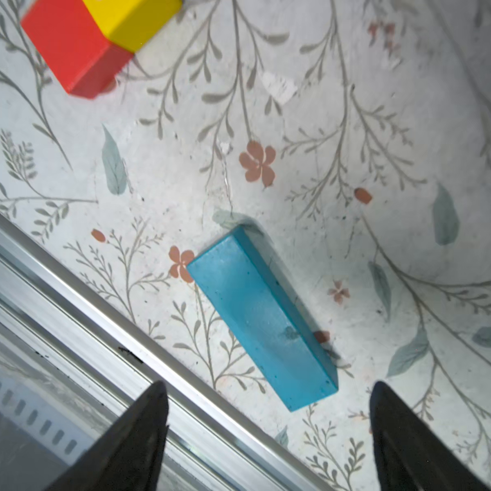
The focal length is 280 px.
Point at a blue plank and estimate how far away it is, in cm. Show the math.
Position in the image: (230, 271)
Endpoints: (212, 245), (317, 400)
Apparent size = √((317 − 212)² + (400 − 245)²) = 187 px
Actual size ≈ 9.0 cm
Distance = focal length × actual size / apparent size = 280 × 9.0 / 187 = 13.5 cm
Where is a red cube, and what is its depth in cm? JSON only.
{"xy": [85, 60], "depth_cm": 11.1}
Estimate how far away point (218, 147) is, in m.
0.127
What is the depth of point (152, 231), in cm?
14.4
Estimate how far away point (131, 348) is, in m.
0.168
